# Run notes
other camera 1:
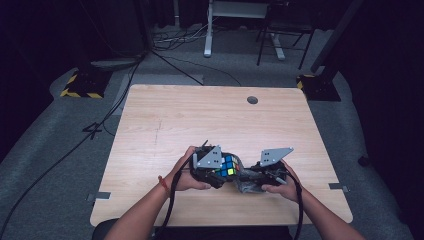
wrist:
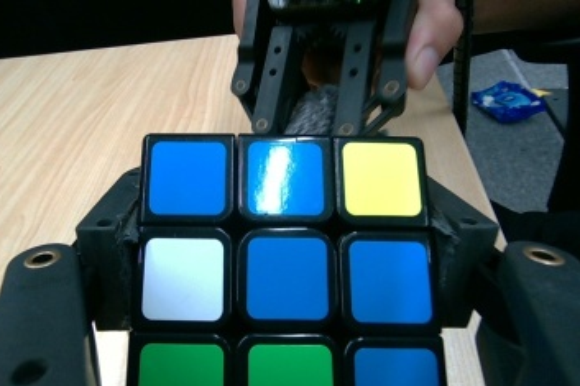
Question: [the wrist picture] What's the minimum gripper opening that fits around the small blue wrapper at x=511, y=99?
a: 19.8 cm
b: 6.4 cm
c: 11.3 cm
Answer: a: 19.8 cm

